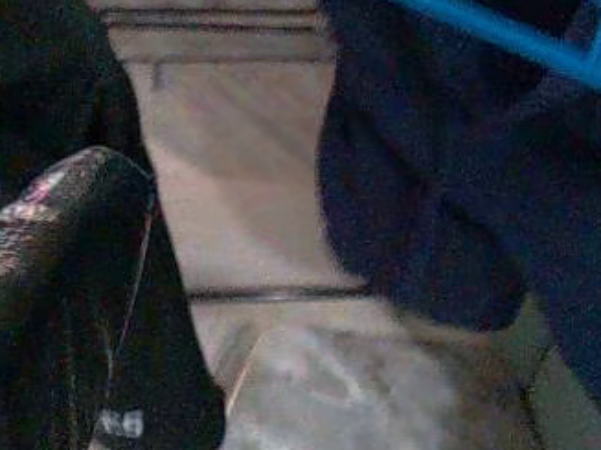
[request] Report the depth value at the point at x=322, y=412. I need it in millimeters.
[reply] 898 mm
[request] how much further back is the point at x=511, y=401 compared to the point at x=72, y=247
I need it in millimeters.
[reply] 853 mm
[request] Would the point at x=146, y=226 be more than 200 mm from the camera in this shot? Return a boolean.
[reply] False
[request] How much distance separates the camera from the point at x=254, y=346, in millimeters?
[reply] 946 mm
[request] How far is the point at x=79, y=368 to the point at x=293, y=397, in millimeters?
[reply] 847 mm
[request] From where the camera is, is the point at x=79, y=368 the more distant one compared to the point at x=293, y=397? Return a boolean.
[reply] False
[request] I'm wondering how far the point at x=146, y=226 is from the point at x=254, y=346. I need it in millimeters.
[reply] 856 mm
